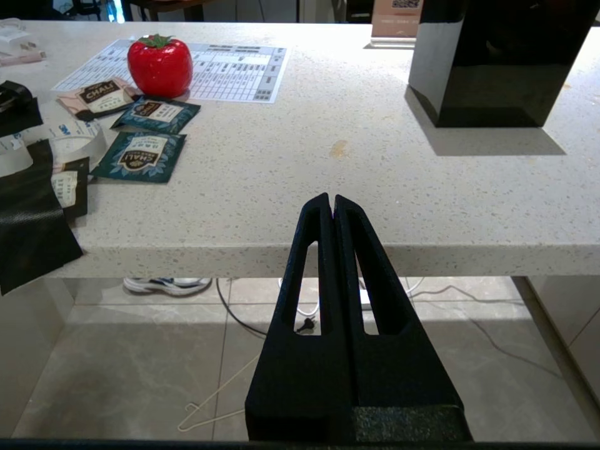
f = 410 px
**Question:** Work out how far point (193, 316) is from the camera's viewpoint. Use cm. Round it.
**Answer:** Maybe 129 centimetres.

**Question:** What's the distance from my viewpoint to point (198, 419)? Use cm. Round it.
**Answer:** 106 centimetres from the camera.

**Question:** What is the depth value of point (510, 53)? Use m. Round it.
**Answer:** Around 0.42 metres.

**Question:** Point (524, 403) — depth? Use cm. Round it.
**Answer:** 110 centimetres.

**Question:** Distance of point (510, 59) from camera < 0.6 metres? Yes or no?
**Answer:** Yes

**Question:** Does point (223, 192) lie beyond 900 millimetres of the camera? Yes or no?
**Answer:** No

